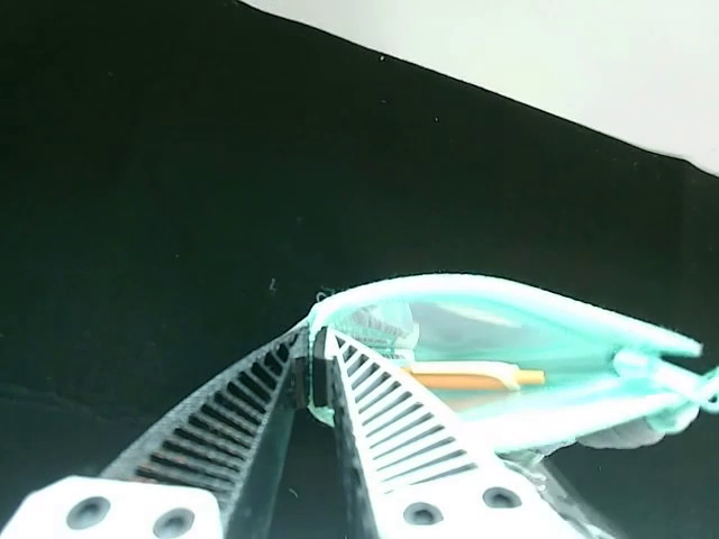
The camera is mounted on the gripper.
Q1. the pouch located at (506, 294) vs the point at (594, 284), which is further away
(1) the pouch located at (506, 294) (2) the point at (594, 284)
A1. (2) the point at (594, 284)

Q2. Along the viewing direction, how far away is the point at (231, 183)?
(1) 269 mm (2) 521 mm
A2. (1) 269 mm

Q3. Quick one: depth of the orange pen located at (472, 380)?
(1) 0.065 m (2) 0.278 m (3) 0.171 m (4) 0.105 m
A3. (3) 0.171 m

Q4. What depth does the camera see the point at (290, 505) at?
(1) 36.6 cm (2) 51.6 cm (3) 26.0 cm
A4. (3) 26.0 cm

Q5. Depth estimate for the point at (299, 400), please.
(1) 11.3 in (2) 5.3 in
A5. (2) 5.3 in

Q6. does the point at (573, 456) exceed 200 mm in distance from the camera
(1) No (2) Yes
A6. (2) Yes

